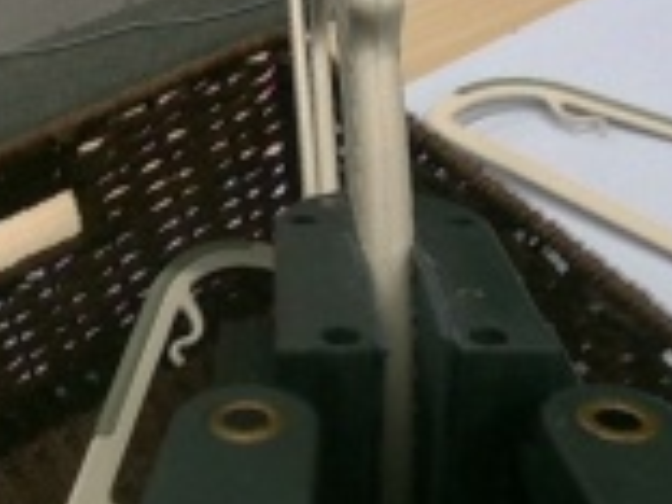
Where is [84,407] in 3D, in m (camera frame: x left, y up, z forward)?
(0.097, -0.059, 0.358)

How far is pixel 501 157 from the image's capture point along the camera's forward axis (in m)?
0.455

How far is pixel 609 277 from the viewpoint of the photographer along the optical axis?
0.812ft

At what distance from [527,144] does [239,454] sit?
1.360 ft

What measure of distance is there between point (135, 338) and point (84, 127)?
0.078m

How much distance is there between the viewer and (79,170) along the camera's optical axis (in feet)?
1.029

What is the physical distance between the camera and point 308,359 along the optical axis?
0.081 metres

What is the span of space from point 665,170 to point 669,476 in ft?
1.346

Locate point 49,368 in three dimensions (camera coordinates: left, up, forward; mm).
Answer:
(110, -44, 357)

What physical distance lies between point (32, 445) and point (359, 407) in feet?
0.962

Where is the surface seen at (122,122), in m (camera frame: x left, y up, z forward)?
(0.073, 0.044, 0.314)

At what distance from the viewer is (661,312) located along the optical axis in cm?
23.8

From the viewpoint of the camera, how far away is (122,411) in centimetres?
31.0

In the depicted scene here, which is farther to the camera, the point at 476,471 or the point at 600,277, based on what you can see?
the point at 600,277

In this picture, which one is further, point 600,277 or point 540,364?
point 600,277

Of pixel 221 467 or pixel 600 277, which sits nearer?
pixel 221 467

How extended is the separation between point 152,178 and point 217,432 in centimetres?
27.3

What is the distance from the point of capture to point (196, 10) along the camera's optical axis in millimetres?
1639

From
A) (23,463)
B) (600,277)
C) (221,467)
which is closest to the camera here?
(221,467)

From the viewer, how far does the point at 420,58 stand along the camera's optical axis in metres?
0.539

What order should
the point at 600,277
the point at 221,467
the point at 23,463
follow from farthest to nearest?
the point at 23,463 > the point at 600,277 > the point at 221,467

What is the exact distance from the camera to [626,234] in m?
0.424

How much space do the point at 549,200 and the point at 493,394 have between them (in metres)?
0.370
